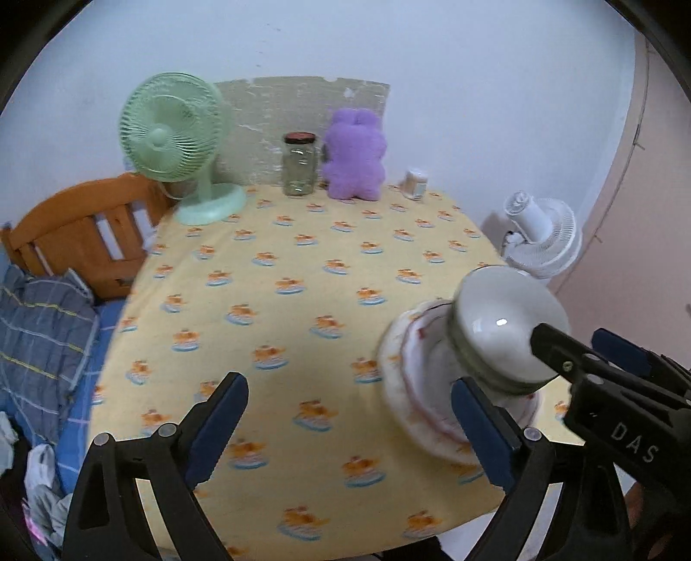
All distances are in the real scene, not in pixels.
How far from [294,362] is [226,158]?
0.539m

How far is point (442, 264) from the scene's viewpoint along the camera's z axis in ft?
1.472

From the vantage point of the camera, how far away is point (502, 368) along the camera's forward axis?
170 millimetres

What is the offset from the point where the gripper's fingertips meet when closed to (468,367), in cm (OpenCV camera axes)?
(9.8, 1.9, 6.4)

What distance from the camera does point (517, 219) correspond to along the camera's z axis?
0.623 metres

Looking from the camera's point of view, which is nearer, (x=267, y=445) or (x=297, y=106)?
(x=267, y=445)

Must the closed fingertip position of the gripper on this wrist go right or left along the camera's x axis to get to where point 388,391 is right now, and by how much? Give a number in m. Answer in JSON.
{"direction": "right", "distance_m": 0.039}

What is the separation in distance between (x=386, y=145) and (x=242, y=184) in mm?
368

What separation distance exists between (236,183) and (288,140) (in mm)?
205

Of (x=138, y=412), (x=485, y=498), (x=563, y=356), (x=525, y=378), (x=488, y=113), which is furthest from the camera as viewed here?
(x=488, y=113)

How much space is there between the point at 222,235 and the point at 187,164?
15.3 centimetres

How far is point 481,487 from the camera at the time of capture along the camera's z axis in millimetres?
204

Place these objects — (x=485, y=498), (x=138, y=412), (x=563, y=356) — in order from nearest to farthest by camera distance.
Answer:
1. (x=563, y=356)
2. (x=485, y=498)
3. (x=138, y=412)

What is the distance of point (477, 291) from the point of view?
0.744ft

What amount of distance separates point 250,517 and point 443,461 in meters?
0.201

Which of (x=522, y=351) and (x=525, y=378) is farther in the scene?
(x=522, y=351)

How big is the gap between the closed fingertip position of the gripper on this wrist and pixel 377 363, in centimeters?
18.2

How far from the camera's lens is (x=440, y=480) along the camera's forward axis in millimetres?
213

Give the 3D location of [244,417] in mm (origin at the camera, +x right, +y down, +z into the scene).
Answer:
(-109, 121, 244)

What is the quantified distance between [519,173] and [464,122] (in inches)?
11.76

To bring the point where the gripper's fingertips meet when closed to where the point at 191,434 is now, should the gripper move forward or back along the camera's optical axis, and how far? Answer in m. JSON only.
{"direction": "back", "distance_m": 0.065}

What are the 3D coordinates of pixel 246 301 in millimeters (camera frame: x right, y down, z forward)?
(-140, 1, 348)

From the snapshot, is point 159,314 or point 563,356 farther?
point 159,314

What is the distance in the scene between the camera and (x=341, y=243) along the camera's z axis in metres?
0.455

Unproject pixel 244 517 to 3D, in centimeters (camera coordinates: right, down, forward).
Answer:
(-9.6, 20.1, 17.1)

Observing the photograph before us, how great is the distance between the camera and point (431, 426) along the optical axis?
21.4 cm

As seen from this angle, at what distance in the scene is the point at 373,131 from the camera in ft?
1.649
